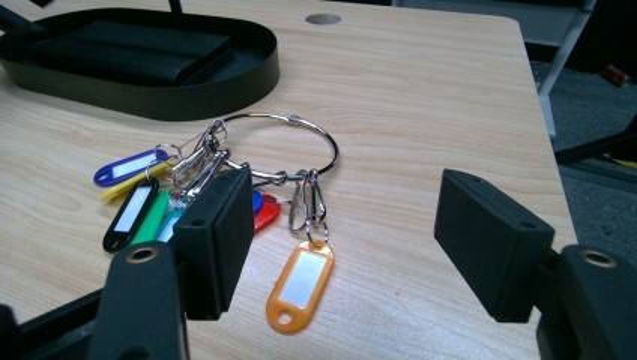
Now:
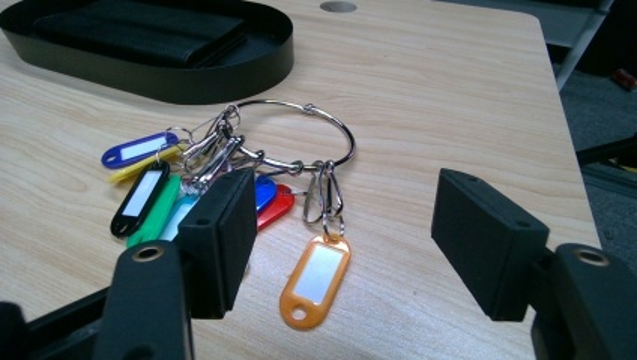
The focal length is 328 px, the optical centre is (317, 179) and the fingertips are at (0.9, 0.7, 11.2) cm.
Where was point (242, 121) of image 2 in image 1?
[228, 135]
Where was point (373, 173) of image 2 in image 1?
[357, 179]
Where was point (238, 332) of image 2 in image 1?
[226, 338]
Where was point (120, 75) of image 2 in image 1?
[112, 96]
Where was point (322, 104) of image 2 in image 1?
[307, 114]
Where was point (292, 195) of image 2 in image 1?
[277, 204]
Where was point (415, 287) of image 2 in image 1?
[397, 288]
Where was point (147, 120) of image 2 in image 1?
[138, 138]
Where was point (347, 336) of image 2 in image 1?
[332, 338]
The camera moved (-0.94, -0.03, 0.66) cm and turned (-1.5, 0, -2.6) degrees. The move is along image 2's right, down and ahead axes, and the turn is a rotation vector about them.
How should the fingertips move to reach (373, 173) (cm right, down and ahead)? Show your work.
Same point in image 1: (357, 179)
Lens distortion: small
Without the rotation = (357, 179) rotated by (1.5, 0, 2.6) degrees = (357, 172)
Disparity in x = 357 - 373 = -16 px
Pixels from centre = 357 - 317 = 40 px
Depth = (focal length · move right - pixels from centre · move ahead) / disparity = (328 · (-0.94) - 40 · 0.66) / (-16) = (-308.32 - 26.4) / (-16) = -334.72 / (-16) = 20.9 cm
Right of the camera = (x - centre x) · depth / focal length = (373 - 317) · 20.9 / 328 = 3.6 cm
Down from the camera = (y - centre y) · depth / focal length = (173 - 179) · 20.9 / 328 = -0.4 cm
Offset = (right, down, depth) - fingertips = (3.6, -0.4, 20.9) - (0.9, 0.7, 11.2) = (2.7, -1.1, 9.7) cm
Would closing now pinch that exact spot? no
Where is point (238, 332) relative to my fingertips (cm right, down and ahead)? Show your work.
Same point in image 1: (226, 338)
Lens distortion: small
Without the rotation = (226, 338) rotated by (1.5, 0, 2.6) degrees = (220, 323)
Disparity in x = 220 - 238 = -18 px
Pixels from centre = 220 - 317 = -97 px
Depth = (focal length · move right - pixels from centre · move ahead) / disparity = (328 · (-0.94) - (-97) · 0.66) / (-18) = (-308.32 - (-64.02)) / (-18) = -244.3 / (-18) = 13.6 cm
Right of the camera = (x - centre x) · depth / focal length = (238 - 317) · 13.6 / 328 = -3.3 cm
Down from the camera = (y - centre y) · depth / focal length = (332 - 179) · 13.6 / 328 = 6.3 cm
Offset = (right, down, depth) - fingertips = (-3.3, 6.3, 13.6) - (0.9, 0.7, 11.2) = (-4.2, 5.6, 2.4) cm
Would closing now pinch that exact spot? no
